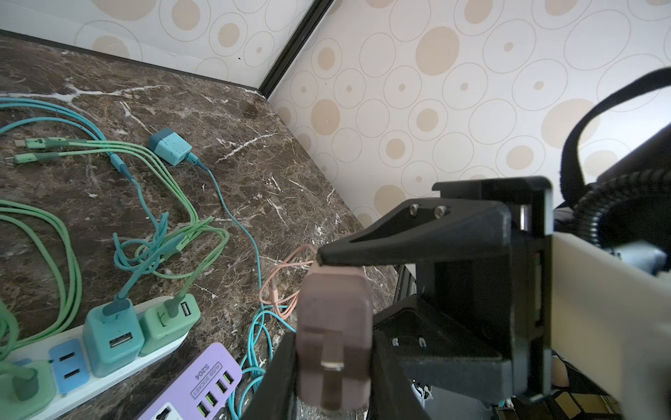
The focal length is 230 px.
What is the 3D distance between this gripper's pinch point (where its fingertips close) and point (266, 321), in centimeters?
28.2

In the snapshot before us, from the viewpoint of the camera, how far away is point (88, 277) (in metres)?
0.235

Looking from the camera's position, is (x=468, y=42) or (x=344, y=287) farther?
(x=468, y=42)

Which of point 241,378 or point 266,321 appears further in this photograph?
point 266,321

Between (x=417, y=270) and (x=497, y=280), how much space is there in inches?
2.26

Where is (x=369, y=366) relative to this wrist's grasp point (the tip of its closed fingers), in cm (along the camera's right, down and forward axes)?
(1.3, -0.1, -1.4)

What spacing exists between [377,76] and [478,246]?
0.698 metres

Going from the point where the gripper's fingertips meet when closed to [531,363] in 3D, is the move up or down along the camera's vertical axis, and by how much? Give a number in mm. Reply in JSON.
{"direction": "down", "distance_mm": 17}

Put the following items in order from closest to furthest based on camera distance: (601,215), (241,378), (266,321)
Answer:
(601,215)
(241,378)
(266,321)

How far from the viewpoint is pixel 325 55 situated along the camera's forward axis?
72.1cm

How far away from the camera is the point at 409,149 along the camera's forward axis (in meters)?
0.703

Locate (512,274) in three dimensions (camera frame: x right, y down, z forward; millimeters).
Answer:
(78, 26, 101)

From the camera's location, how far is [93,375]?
18.4 cm

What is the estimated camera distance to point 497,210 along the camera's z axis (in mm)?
97

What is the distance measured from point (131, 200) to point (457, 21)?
76.3 centimetres

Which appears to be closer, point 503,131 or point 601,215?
point 601,215

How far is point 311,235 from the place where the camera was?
0.530m

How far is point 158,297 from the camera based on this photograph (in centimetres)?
26.6

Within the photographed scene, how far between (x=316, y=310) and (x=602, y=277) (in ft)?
0.361

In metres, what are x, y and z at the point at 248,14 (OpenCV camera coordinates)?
(-0.203, -0.442, 0.569)

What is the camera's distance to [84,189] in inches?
10.75

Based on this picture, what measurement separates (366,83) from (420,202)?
0.663 meters

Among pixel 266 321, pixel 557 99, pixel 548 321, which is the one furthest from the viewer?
pixel 557 99

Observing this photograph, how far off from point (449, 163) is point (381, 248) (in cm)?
66.9

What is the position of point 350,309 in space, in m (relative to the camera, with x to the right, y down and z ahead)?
(0.006, 0.031, 0.079)

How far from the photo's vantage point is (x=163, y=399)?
0.203 meters

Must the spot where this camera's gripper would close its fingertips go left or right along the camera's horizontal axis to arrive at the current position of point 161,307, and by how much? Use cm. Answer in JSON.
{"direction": "left", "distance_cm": 14.1}
